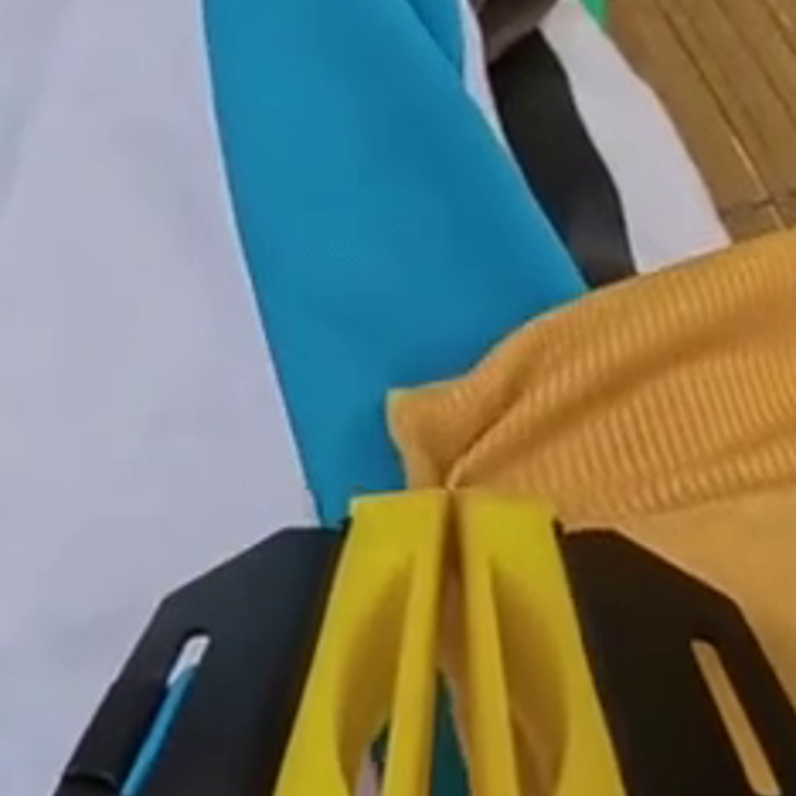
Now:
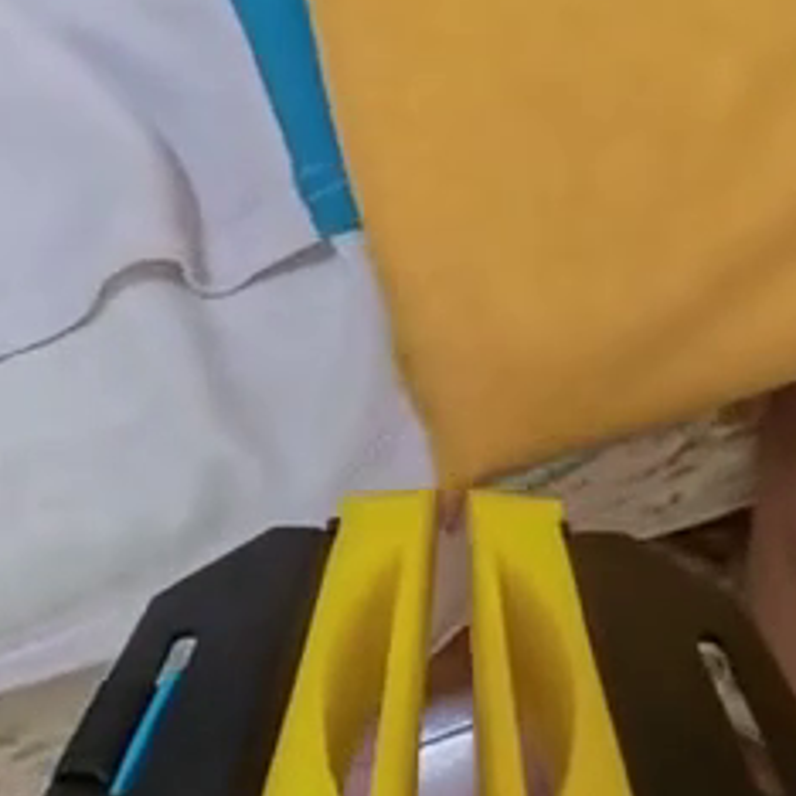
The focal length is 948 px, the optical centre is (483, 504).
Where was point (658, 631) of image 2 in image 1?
on the gripper
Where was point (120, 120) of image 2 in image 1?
out of view
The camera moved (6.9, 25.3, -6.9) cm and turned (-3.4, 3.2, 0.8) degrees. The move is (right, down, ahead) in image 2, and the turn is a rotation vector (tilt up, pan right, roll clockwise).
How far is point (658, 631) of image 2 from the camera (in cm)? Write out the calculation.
Match in image 1: it moves with the camera, so can't triangulate
Depth ~ 9.9 cm
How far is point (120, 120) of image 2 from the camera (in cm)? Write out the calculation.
Match in image 1: out of view, so can't triangulate
Depth ~ 22.0 cm
